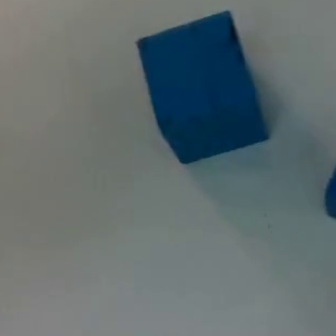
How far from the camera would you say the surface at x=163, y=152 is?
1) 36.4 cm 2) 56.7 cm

1

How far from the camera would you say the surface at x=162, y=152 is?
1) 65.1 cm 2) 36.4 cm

2

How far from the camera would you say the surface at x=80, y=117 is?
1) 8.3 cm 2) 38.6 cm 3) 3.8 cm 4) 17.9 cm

2

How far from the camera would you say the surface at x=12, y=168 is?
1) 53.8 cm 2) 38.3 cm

2

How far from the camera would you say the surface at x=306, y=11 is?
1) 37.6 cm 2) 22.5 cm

1

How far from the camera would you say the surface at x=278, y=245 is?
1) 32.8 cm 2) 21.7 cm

1

